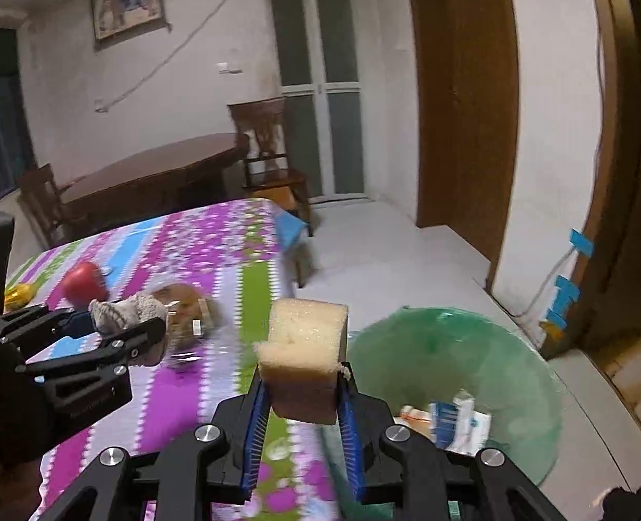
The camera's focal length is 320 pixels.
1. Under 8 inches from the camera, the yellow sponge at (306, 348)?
yes
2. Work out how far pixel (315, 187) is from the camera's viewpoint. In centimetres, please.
270.2 centimetres
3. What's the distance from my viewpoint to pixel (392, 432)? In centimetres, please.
7.1 centimetres
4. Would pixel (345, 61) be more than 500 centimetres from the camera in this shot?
no
